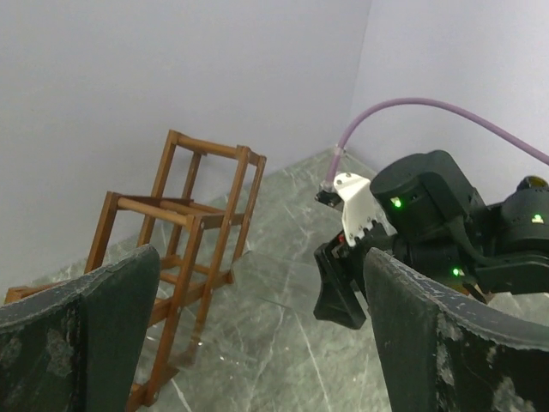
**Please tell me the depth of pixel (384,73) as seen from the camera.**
Estimated at 81.9 cm.

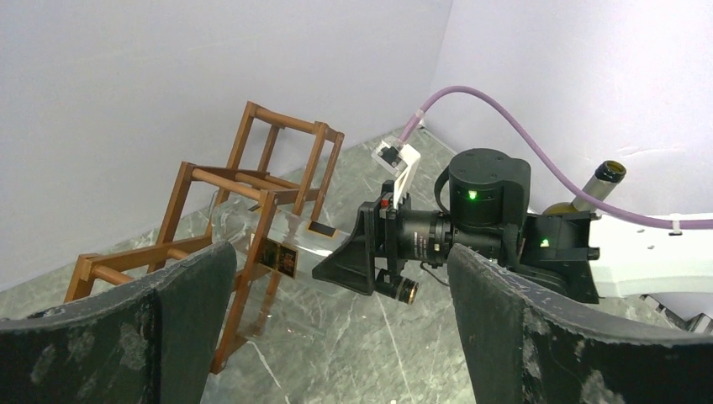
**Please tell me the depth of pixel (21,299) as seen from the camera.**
Estimated at 55.4 cm.

